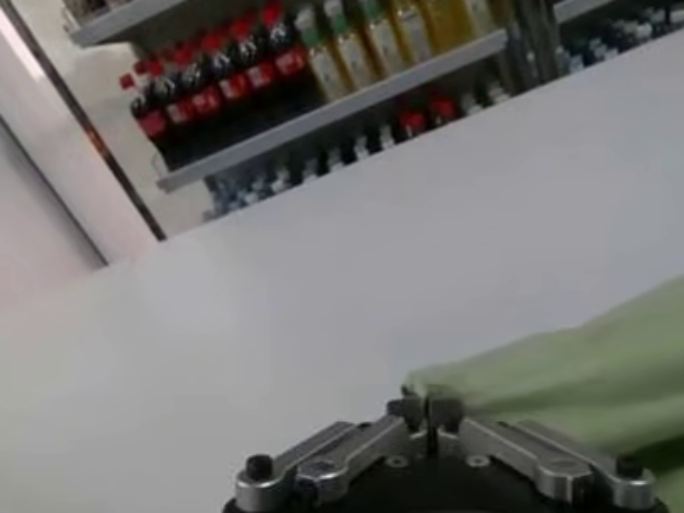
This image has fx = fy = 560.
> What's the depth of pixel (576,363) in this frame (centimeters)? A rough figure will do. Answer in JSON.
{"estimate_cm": 25}
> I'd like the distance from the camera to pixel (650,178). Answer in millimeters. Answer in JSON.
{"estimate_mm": 372}
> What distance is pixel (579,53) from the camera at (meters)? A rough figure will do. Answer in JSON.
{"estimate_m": 1.35}
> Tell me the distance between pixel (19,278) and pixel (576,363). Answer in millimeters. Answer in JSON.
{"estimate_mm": 2432}
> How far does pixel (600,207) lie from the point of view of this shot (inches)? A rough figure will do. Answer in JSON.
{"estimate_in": 15}
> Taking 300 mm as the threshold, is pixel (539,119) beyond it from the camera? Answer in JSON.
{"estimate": true}
